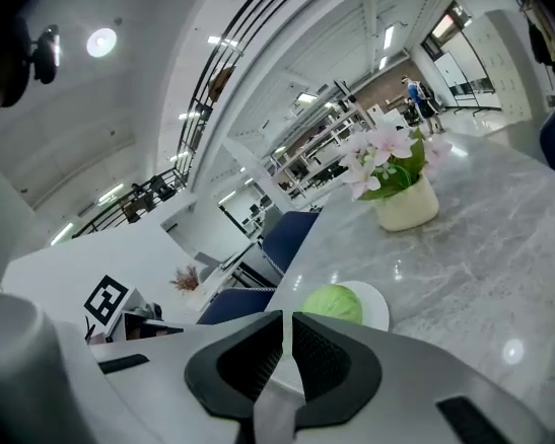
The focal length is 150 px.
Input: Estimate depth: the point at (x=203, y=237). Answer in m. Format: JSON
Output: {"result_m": 5.13}
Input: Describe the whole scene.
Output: The tilted view looks across a shiny grey marbled table in a large white indoor space with bright ceiling lights and an upper level behind a dark railing. Dark blue chairs stand along the table, which holds a plate and a potted plant. A person is standing in the background, and black gripper fingers are visible at the bottom.
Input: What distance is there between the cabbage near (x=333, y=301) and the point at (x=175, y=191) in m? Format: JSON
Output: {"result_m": 5.52}
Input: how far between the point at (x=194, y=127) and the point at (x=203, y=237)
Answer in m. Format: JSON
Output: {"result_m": 3.45}
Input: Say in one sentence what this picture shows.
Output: A gripper's view of a grey marbled tabletop holding a cabbage on a white plate and a pot of pink flowers, inside a bright, high-ceilinged room.
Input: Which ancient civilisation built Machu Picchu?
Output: The Inca
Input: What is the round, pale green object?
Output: A cabbage
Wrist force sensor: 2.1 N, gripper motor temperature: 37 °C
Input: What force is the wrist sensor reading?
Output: 2.1 N
